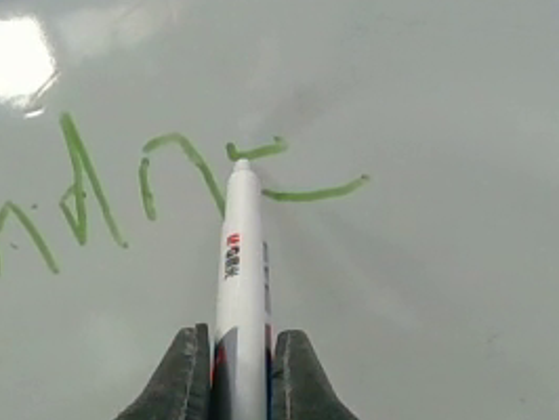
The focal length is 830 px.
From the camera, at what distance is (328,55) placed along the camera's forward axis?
0.202m

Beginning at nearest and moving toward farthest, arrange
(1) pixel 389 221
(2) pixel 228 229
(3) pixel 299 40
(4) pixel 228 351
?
1. (4) pixel 228 351
2. (2) pixel 228 229
3. (3) pixel 299 40
4. (1) pixel 389 221

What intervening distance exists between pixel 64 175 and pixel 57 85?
2.5 cm

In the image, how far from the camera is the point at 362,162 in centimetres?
21.5

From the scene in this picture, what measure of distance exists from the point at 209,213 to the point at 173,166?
1.6cm

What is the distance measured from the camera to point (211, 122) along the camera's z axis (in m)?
0.211

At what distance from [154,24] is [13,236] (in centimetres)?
7.3

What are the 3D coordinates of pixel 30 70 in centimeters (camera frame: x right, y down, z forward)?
(-6.1, -3.4, 20.5)

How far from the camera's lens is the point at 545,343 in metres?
0.241

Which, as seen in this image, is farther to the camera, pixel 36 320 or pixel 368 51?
pixel 36 320

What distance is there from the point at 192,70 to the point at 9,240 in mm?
72

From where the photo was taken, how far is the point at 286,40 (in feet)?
0.658

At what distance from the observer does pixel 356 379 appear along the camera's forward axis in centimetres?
25.1

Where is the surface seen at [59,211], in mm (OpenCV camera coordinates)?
(-59, 0, 223)

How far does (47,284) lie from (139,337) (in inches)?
1.22

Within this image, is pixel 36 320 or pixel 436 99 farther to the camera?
pixel 36 320

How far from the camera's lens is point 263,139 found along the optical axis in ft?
0.698

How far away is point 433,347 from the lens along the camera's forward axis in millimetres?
243

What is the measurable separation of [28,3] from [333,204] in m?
0.091

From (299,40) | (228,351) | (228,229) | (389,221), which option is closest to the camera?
(228,351)

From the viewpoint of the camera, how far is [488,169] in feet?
0.705

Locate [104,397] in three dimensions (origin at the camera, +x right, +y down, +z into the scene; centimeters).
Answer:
(-5.5, 5.9, 25.5)

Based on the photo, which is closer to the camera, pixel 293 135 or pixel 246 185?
pixel 246 185
